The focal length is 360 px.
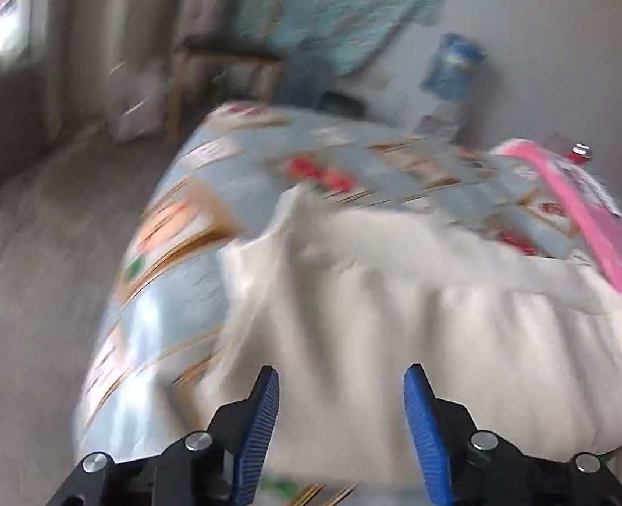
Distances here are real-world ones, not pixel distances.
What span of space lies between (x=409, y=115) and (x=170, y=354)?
78.88 inches

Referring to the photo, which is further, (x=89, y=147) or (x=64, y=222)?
(x=89, y=147)

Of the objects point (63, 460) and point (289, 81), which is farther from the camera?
point (289, 81)

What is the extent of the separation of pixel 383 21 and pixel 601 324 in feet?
6.152

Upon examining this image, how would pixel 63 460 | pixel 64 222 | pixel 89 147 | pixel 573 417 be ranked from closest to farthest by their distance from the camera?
1. pixel 573 417
2. pixel 63 460
3. pixel 64 222
4. pixel 89 147

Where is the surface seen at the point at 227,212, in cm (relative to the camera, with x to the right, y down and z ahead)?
(-8.0, -3.9, 33.5)

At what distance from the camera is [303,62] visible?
1.654 metres

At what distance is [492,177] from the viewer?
648 mm

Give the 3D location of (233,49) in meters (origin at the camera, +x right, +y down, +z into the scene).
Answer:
(-0.313, -0.789, 1.202)

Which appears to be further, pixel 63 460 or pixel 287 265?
pixel 63 460

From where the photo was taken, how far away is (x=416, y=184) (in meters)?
0.502

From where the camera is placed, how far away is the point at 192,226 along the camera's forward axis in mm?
313

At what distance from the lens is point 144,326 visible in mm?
229

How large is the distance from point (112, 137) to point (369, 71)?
4.504ft

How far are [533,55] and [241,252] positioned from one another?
2319 mm

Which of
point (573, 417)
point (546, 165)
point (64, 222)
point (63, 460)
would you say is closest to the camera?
point (573, 417)

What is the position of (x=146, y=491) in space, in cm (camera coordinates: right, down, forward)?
(-3.9, 5.2, 6.2)

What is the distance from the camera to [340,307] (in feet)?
0.794

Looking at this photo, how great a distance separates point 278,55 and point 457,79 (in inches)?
38.92

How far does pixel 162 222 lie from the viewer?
0.326 meters

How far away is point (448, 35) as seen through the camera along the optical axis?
1553mm

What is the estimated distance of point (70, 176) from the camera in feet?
3.464

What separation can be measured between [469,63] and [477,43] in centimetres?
13.6
